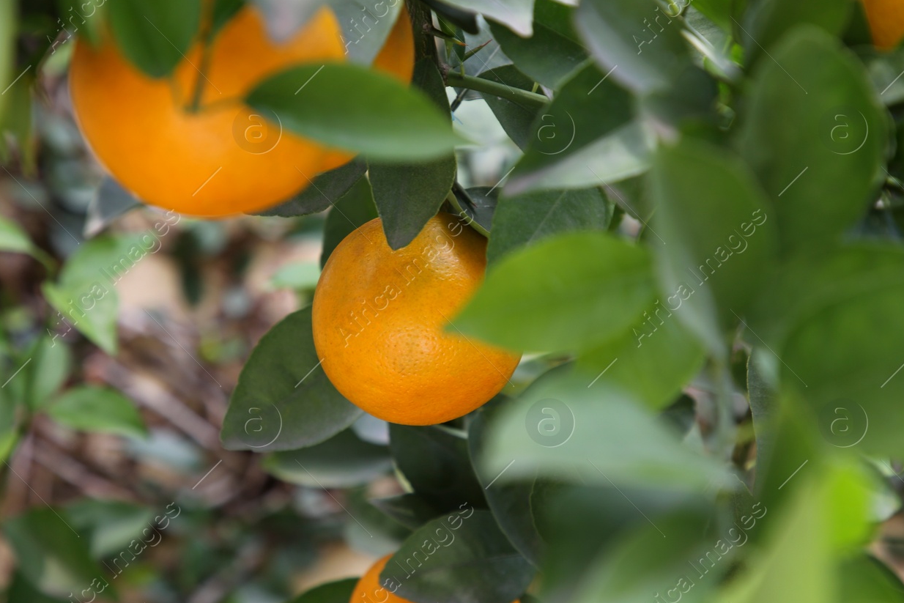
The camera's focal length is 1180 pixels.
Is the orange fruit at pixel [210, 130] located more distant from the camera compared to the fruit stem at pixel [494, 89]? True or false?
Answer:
False.
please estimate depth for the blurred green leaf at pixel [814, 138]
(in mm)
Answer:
249 mm.
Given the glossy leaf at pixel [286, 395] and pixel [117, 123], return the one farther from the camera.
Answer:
The glossy leaf at pixel [286, 395].
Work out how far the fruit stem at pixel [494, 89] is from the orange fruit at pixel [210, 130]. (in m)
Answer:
0.116 m.
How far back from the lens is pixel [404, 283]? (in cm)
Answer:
37.3 cm.
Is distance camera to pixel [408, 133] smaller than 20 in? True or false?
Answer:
True.
